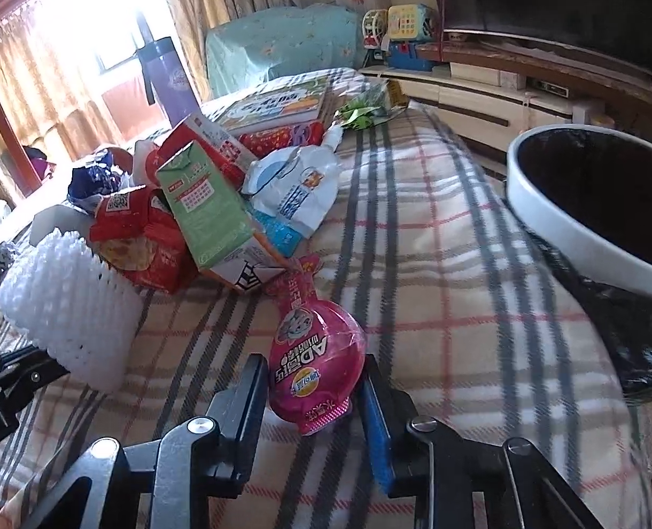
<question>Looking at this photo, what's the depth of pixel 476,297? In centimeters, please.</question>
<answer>around 14.0 cm</answer>
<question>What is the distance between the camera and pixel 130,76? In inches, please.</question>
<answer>around 106.2 in</answer>
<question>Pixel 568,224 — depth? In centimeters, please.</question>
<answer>around 12.5 cm</answer>
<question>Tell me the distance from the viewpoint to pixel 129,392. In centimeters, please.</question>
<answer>around 14.6 cm</answer>
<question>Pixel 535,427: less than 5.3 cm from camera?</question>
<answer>no</answer>
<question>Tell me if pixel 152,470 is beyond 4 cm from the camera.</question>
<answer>yes</answer>
